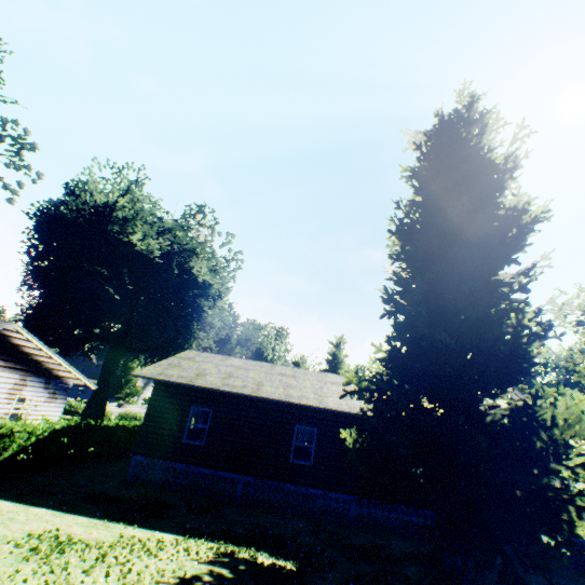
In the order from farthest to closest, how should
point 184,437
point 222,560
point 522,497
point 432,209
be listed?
1. point 184,437
2. point 432,209
3. point 522,497
4. point 222,560

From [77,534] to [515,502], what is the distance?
13.1 meters

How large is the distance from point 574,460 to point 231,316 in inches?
1248

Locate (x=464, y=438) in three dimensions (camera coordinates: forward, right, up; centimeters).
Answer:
(991, 502, -425)

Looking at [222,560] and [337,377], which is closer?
[222,560]

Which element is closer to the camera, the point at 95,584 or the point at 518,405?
the point at 95,584

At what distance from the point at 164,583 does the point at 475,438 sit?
8744 millimetres

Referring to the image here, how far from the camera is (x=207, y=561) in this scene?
366 inches

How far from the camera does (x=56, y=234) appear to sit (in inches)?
1031

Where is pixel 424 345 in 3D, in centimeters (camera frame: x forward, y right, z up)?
(1237, 481, -193)

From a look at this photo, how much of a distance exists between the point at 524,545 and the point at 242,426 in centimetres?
1115

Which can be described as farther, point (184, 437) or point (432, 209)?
point (184, 437)

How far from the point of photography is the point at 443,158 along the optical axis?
15.1m

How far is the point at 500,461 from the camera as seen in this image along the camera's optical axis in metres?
10.3

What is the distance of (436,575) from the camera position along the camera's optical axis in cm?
1086

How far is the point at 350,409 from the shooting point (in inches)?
602

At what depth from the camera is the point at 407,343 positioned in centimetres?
1297

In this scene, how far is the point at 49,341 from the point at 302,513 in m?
33.2

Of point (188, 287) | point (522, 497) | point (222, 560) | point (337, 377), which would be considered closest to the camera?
point (222, 560)

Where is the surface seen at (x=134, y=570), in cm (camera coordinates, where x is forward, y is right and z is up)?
(827, -368, -650)

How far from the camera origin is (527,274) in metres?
12.4

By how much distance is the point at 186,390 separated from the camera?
1690 centimetres

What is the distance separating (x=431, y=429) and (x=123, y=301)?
95.6ft
